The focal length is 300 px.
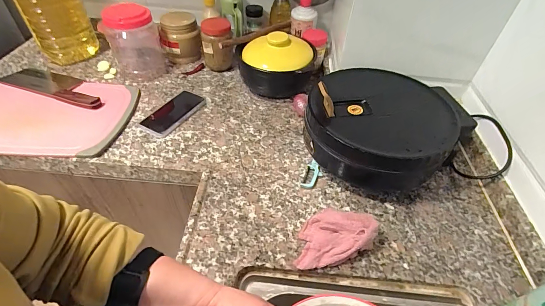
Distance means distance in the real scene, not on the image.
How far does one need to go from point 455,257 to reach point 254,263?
350 mm

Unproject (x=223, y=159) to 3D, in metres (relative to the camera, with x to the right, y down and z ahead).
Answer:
(-0.108, 0.014, 0.655)

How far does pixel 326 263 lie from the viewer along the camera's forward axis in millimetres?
482

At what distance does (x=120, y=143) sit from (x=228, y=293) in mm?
477

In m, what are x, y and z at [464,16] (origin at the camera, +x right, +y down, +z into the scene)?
(0.537, -0.382, 0.831)

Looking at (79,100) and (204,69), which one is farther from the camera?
(204,69)

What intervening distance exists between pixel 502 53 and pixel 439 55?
0.961ft

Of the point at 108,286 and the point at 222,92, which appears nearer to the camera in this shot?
the point at 108,286

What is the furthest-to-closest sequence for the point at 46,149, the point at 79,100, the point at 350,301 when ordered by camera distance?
1. the point at 79,100
2. the point at 46,149
3. the point at 350,301

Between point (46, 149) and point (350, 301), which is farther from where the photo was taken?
point (46, 149)

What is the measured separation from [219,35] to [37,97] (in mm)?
526

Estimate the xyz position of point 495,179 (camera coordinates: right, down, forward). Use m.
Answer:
(0.451, 0.054, 0.599)

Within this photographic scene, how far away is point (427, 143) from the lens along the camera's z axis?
1.721 feet

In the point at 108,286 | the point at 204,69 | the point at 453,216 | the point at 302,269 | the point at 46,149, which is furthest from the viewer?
the point at 204,69

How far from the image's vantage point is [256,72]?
75.6cm

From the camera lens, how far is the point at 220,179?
0.609 meters

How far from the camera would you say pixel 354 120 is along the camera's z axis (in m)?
0.572

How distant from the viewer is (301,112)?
754 millimetres

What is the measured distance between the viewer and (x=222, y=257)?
49.5 cm

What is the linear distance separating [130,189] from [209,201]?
298mm

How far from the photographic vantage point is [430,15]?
872 millimetres

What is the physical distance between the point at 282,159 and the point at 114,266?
1.334 feet

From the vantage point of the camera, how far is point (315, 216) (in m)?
0.538
